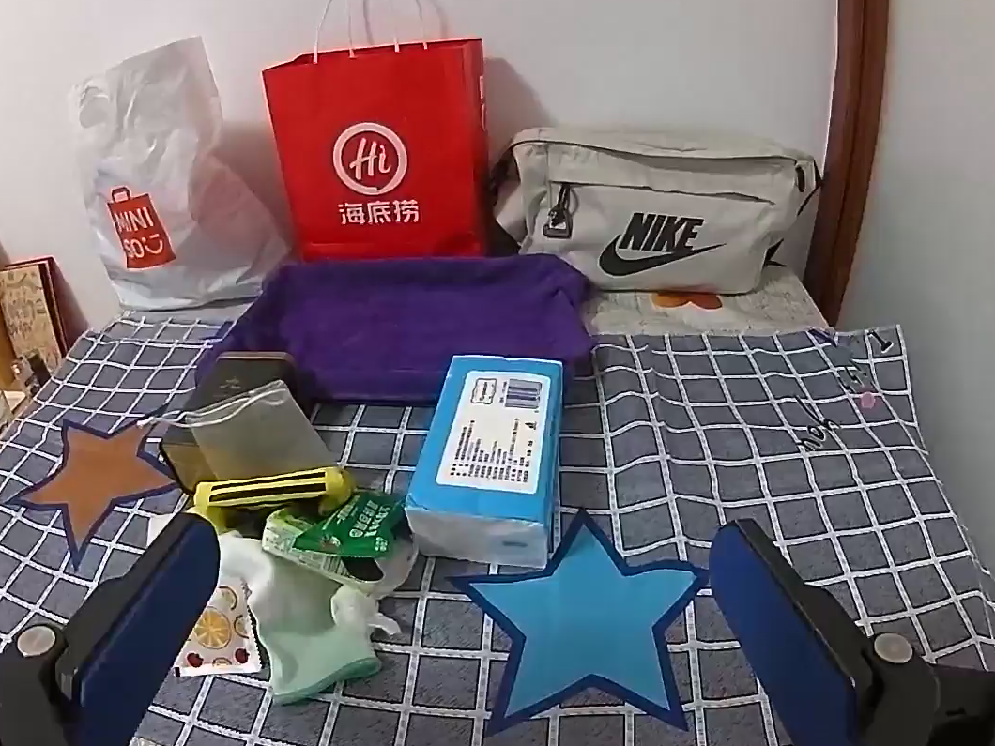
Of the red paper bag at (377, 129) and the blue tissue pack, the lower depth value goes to the blue tissue pack.
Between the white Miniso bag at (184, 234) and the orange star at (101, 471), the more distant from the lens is the white Miniso bag.
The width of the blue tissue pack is 9.1 cm.
